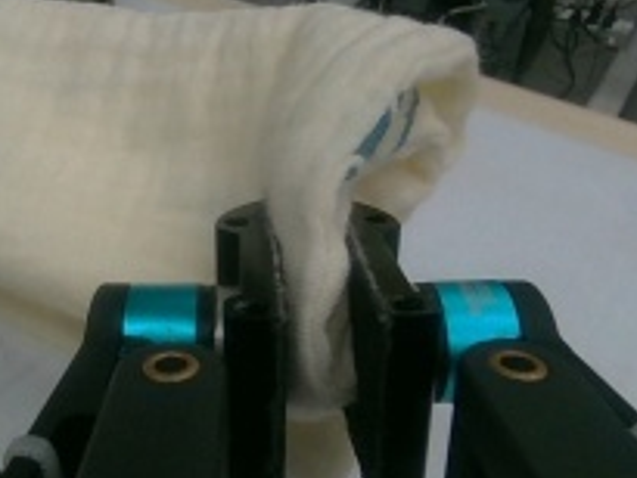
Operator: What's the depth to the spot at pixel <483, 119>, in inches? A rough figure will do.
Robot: Roughly 16 in from the viewpoint.
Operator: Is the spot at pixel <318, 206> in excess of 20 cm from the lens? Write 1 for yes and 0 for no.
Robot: 0
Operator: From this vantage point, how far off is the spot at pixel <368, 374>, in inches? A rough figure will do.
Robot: About 3 in from the camera.
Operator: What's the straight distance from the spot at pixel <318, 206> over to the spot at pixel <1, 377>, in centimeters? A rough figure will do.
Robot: 20 cm or so.
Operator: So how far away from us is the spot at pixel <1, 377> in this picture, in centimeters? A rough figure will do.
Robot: It's about 24 cm away.
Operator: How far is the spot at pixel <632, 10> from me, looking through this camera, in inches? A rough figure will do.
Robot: 84 in, roughly.
